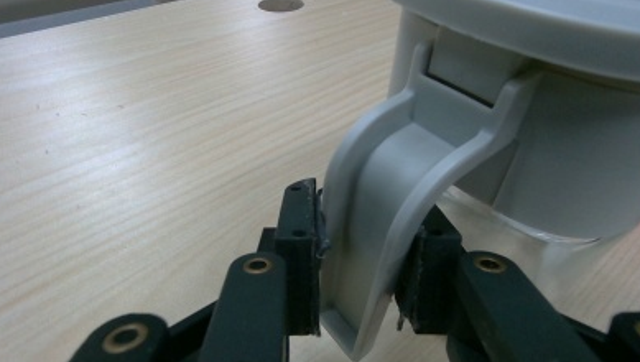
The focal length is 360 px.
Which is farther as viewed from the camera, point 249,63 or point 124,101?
point 249,63

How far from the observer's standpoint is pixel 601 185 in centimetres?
7.2

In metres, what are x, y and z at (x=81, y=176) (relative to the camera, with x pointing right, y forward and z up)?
(-0.127, 0.190, 0.002)

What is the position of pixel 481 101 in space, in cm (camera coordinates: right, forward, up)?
(2.8, 6.3, 1.4)

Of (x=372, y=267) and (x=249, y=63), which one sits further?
(x=249, y=63)

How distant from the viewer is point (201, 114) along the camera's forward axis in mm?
232

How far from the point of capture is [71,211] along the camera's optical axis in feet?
0.56

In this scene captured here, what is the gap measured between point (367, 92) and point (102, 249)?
7.31 inches

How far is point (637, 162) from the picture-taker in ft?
0.22

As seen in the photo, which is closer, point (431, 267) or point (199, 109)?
point (431, 267)

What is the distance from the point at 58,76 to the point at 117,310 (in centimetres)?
21.7

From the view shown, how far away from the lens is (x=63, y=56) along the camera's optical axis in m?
0.29

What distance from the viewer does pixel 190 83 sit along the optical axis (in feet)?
0.86

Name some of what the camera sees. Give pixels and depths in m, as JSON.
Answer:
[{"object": "container", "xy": [566, 140], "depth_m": 0.057}]

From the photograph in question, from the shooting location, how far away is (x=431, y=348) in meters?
0.13

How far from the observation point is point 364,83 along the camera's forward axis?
0.862ft

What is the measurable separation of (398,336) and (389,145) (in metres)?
0.09
